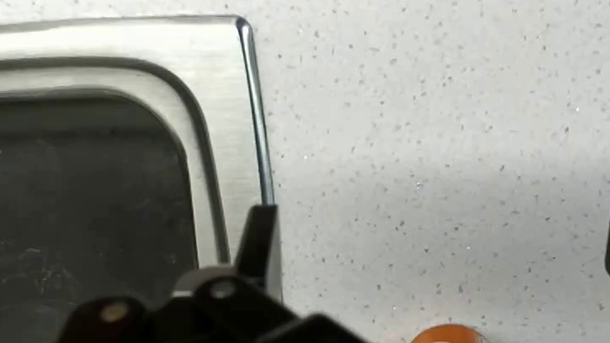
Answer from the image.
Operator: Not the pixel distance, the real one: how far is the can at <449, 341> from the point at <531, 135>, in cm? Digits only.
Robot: 12.9
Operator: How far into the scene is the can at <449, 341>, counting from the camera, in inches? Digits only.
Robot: 14.2
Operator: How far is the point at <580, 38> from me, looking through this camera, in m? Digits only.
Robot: 0.328
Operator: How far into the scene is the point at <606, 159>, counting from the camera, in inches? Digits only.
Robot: 13.4
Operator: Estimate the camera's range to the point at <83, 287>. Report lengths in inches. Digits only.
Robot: 19.9
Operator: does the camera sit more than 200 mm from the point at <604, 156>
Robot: Yes.
